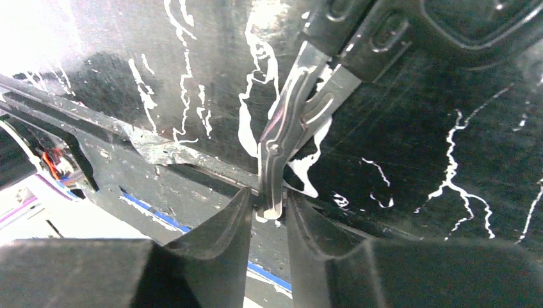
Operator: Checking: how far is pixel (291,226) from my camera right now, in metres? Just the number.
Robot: 0.121
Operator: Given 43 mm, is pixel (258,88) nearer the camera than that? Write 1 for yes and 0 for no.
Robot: 0
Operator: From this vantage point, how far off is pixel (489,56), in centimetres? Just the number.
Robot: 6.2
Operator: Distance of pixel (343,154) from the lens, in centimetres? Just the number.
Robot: 9.9
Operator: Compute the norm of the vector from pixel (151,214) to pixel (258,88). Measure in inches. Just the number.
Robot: 7.4
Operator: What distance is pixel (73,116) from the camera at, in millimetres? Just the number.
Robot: 250
